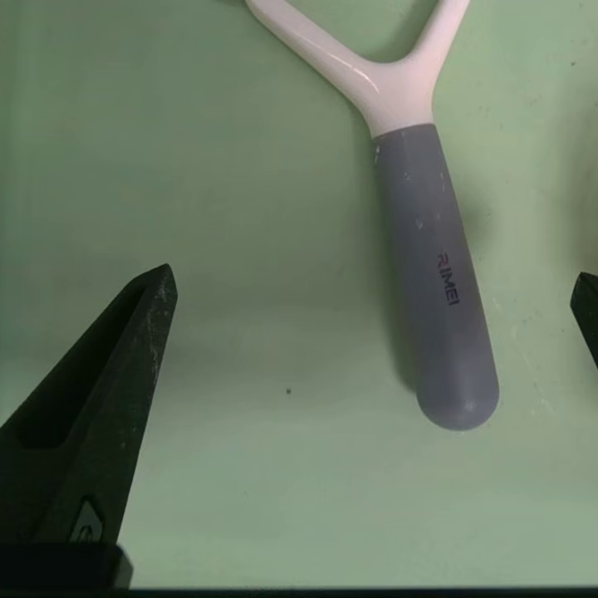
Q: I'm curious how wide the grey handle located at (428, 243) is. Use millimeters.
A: ~20 millimeters
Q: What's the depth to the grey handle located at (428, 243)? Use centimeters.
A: ~14.0 centimeters
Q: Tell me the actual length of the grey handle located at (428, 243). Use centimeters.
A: ~8.3 centimeters
